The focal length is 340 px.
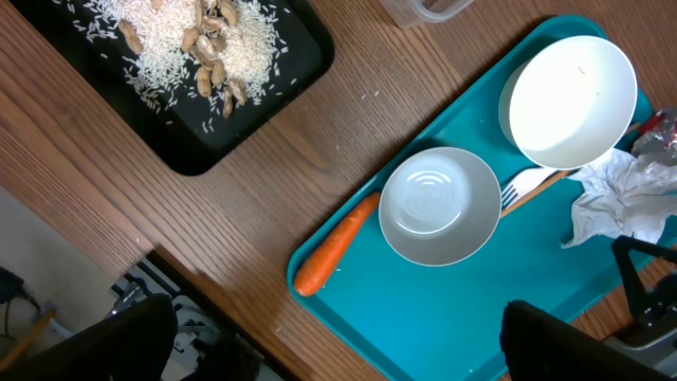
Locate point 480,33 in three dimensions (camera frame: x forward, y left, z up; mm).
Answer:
(334, -138, 155)

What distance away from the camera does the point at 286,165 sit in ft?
1.16

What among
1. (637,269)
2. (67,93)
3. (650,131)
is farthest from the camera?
(637,269)

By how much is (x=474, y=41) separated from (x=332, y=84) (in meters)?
0.15

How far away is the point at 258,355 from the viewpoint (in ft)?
1.31

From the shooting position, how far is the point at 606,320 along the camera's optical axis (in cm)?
43.6

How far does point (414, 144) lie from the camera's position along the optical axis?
34.8 centimetres

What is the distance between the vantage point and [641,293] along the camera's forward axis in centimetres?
27.7

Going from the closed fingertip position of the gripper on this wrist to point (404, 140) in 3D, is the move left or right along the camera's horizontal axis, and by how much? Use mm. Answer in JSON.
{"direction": "right", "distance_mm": 68}

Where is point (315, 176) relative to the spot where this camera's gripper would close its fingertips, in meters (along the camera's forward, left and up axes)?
(0.265, 0.025, 0.050)

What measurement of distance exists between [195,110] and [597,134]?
0.40 metres

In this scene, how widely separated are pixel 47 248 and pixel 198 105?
2.667ft

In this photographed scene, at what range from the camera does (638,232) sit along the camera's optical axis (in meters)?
0.38

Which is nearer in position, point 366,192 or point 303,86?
point 303,86

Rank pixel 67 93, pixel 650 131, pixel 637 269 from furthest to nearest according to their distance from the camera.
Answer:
pixel 637 269 → pixel 650 131 → pixel 67 93

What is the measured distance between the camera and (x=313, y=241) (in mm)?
366

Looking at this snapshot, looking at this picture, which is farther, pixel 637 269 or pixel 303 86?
pixel 637 269

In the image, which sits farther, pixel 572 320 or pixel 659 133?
pixel 572 320

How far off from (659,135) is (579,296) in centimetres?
20.1

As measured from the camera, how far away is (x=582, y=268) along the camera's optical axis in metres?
0.41

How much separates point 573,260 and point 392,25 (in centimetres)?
34.2

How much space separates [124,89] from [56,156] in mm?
99

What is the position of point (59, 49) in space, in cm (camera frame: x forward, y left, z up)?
(30.9, 25.5, 12.9)

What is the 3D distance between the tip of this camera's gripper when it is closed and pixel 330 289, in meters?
0.31

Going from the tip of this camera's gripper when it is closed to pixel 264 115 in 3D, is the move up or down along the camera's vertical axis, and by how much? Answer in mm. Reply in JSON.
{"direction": "up", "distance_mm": 108}

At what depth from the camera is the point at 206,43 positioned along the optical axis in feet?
1.01

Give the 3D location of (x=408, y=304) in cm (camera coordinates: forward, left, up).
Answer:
(40.6, -8.1, -13.3)
